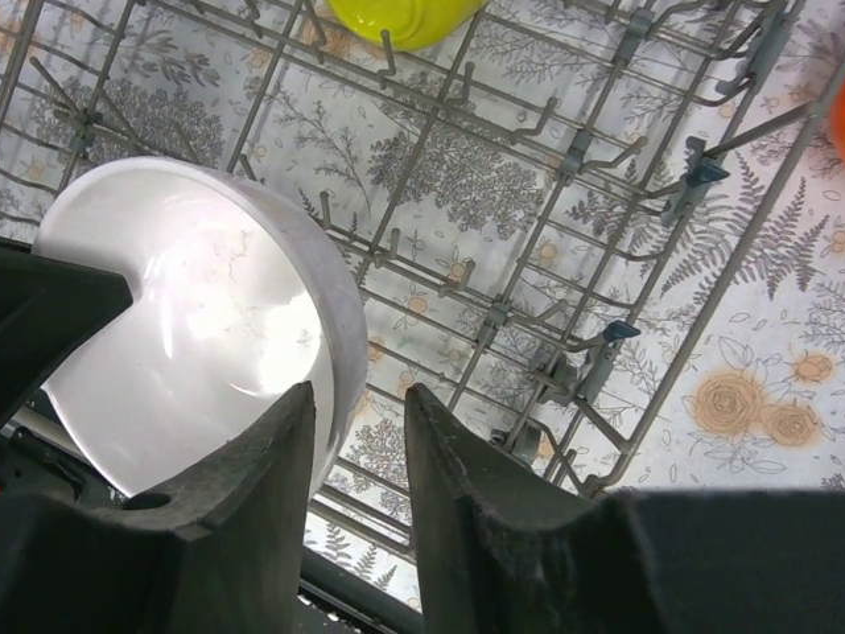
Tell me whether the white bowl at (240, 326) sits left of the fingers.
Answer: Yes.
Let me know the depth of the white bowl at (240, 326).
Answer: 20.4 centimeters.
